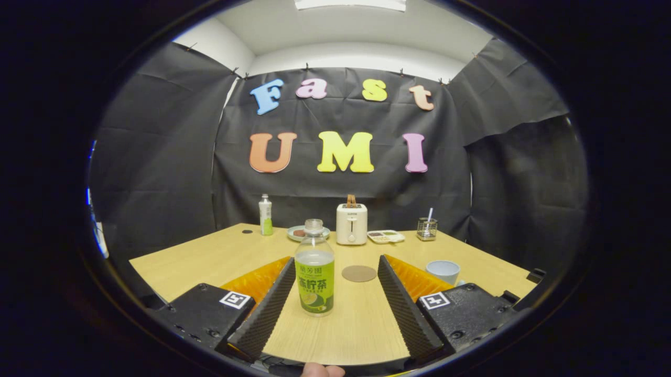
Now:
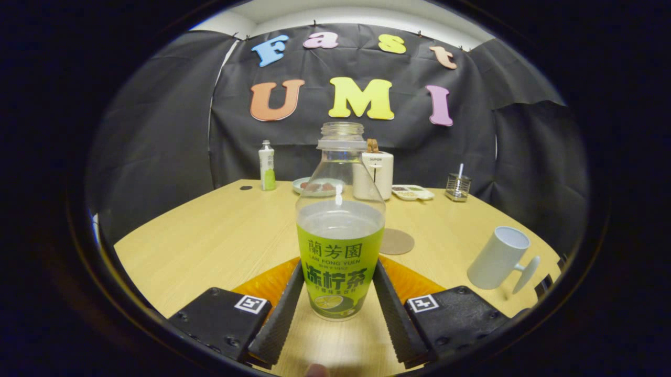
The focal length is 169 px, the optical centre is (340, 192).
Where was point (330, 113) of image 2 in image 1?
[318, 168]
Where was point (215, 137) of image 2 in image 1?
[217, 181]
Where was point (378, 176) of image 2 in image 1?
[355, 227]
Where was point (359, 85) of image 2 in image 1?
[344, 139]
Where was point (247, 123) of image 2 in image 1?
[246, 173]
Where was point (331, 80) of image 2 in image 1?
[320, 135]
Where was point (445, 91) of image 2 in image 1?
[421, 137]
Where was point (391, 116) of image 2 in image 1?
[371, 169]
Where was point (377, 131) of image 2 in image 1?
[359, 183]
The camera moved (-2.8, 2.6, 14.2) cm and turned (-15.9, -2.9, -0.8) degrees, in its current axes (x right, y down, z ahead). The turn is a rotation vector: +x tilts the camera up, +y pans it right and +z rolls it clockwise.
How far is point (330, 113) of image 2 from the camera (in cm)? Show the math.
Match in image 1: (318, 168)
Lens distortion: too large to triangulate
Estimated depth ≈ 76.8 cm
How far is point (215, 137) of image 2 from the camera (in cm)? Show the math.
Match in image 1: (217, 181)
Lens distortion: too large to triangulate
Estimated depth ≈ 69.8 cm
